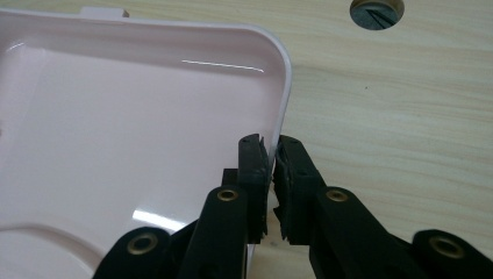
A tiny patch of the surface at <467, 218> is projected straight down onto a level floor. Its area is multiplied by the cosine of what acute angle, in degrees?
about 0 degrees
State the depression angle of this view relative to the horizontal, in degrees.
about 71 degrees
